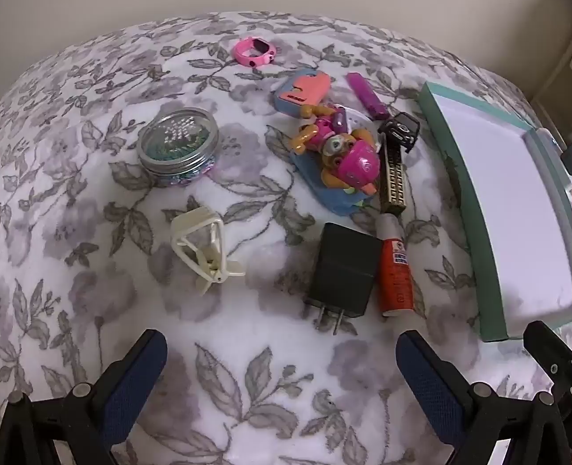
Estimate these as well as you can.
I'd like the distance from the camera to pixel (371, 398). Measure in cm. Answer in JSON. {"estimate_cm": 15}
Give me the range from the camera to pixel (119, 53). Measure in cm. Answer in JSON. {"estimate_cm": 33}
What's the 3D distance pixel (499, 174) to pixel (373, 107)? Measure in cm. Answer in JSON. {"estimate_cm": 18}
Is distance camera to pixel (224, 210) smaller than 40 cm? Answer in JSON. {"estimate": true}
